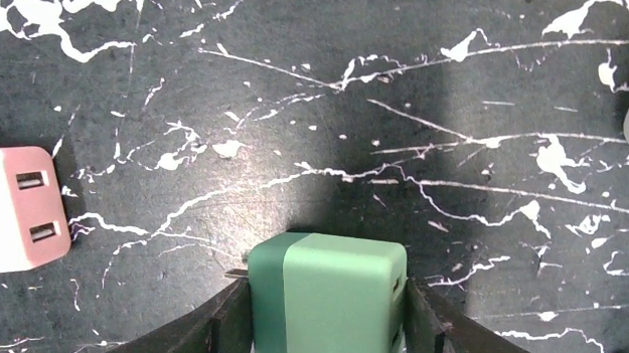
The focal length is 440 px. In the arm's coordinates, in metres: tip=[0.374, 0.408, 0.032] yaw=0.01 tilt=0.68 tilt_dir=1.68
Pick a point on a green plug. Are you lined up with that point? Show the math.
Green plug: pixel (327, 307)
Spot straight below the gripper: (329, 287)
Gap right in the image ≈ 0.002 m
Gap up in the image ≈ 0.000 m
Image right, in the arm's axes = (cos(yaw), sin(yaw)) = (cos(0.01), sin(0.01)) = (1.000, 0.010)
Image up, in the arm's axes = (-sin(yaw), cos(yaw)) = (-0.010, 1.000)
Move = gap right × image right + gap up × image up = 0.002 × (1.000, 0.010) + 0.000 × (-0.010, 1.000) = (0.002, 0.000) m
New position = tip + move = (0.374, 0.408) + (0.002, 0.000) = (0.376, 0.408) m
Distance to move = √(0.002² + 0.000²) = 0.002 m
Lined up (within 0.02 m)? 0.002 < 0.02, so yes
